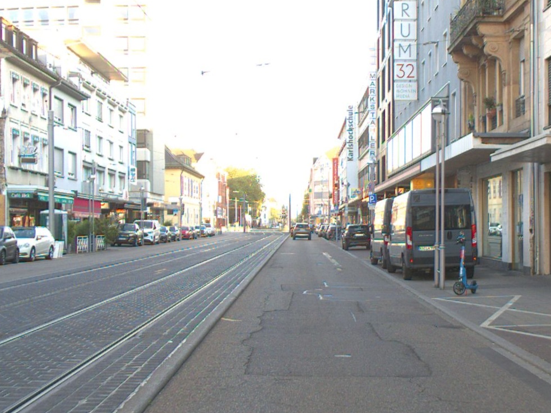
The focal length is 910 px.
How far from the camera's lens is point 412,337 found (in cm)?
1270

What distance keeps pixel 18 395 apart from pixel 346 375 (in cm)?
323

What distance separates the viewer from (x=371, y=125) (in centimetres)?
7837

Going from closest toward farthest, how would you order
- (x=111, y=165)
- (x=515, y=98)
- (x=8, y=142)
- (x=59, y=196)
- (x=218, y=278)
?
1. (x=218, y=278)
2. (x=515, y=98)
3. (x=8, y=142)
4. (x=59, y=196)
5. (x=111, y=165)

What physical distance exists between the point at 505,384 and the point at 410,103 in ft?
157

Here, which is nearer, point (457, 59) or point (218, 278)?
point (218, 278)

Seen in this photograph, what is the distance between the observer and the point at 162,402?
7.91 meters

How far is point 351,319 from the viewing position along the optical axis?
1495 cm

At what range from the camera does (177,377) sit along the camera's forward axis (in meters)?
9.00

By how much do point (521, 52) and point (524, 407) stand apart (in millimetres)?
23063

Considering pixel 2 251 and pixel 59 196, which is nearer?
pixel 2 251

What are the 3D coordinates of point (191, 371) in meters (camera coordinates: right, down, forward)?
(-0.87, 1.64, 9.51)

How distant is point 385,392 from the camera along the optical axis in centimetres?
837

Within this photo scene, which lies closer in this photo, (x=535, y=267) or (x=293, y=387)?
(x=293, y=387)

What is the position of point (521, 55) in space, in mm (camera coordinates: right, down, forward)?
(7953, -4671, 28972)

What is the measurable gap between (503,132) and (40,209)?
115ft

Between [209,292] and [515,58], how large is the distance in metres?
14.9

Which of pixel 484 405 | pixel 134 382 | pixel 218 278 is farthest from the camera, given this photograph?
pixel 218 278

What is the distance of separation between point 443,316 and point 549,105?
37.6ft

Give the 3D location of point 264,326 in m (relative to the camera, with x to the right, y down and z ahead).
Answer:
(-0.16, 1.74, 13.78)

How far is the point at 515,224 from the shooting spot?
1143 inches

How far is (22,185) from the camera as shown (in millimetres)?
53578

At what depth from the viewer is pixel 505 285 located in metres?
22.1
